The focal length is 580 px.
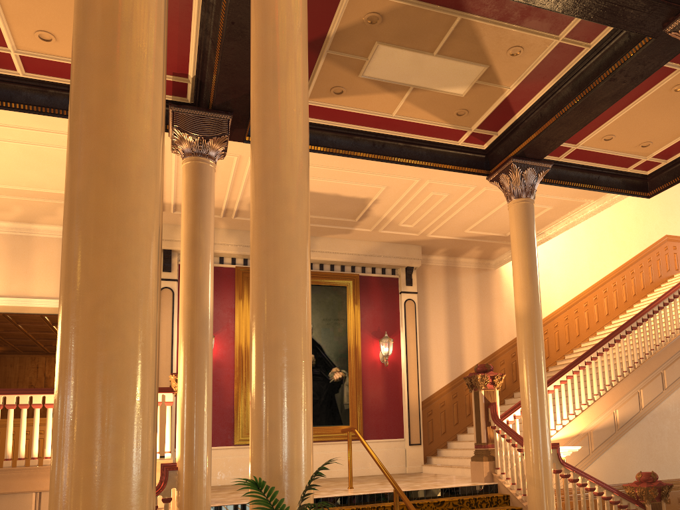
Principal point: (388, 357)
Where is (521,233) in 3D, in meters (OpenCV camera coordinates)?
(1.82, -1.69, 7.82)

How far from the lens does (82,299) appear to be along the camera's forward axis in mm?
2096

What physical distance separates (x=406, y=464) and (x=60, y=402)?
10225mm

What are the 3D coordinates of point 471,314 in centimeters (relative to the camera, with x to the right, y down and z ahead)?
(196, -100, 1330)

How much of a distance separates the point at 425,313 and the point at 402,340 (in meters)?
1.03

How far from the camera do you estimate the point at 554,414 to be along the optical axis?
10.4 metres

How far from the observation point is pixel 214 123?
6.35 meters

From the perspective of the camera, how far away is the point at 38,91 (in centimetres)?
625

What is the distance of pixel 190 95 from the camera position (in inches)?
257

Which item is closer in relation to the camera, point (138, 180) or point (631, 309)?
point (138, 180)

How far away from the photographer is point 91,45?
7.35 ft

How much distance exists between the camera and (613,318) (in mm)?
14749

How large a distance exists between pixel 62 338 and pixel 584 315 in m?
13.8

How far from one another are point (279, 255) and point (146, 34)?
122cm

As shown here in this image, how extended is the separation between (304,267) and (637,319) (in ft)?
27.1

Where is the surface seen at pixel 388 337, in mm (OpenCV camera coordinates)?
(63, -430, 11914)

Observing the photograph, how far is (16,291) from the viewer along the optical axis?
10125 mm

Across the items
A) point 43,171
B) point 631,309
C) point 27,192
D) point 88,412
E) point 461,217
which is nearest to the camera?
point 88,412

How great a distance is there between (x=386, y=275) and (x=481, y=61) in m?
6.41

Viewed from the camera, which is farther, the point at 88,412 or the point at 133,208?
the point at 133,208

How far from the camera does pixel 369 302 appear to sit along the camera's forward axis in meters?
12.2

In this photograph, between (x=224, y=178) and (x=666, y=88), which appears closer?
(x=666, y=88)

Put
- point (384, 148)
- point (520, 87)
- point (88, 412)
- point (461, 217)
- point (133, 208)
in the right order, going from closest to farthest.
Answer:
point (88, 412) < point (133, 208) < point (520, 87) < point (384, 148) < point (461, 217)
